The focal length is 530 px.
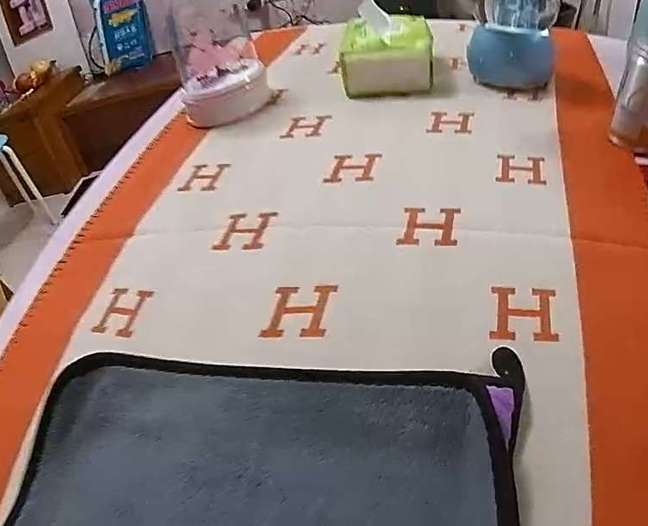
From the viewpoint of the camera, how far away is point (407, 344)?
31.7 cm

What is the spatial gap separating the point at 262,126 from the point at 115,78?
2017 mm

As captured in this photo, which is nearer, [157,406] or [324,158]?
[157,406]

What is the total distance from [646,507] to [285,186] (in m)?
0.382

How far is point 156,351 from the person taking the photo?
1.169ft

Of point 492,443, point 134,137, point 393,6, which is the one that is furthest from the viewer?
point 393,6

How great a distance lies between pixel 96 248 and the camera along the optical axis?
472mm

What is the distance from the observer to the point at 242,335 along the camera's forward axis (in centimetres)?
35.0

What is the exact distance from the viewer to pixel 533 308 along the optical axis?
0.321 meters

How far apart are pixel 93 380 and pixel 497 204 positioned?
1.067 feet

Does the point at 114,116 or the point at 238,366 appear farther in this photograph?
the point at 114,116

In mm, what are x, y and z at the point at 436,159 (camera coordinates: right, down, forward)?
(97, -97, 468)

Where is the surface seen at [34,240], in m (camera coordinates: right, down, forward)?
(-1.263, -0.183, 2.047)

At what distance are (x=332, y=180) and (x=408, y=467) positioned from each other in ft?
0.937

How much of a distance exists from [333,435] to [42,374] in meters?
0.253

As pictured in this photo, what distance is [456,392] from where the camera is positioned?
264 millimetres

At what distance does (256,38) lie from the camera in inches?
33.50

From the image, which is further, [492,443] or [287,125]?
[287,125]

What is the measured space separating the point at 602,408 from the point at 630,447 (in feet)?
0.096

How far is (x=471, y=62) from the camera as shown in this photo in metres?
0.583

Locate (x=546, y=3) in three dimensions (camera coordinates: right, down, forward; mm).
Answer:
(218, -306, 499)

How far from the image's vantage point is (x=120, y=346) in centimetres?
36.9

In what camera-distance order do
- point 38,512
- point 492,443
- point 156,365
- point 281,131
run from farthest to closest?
point 281,131, point 156,365, point 38,512, point 492,443
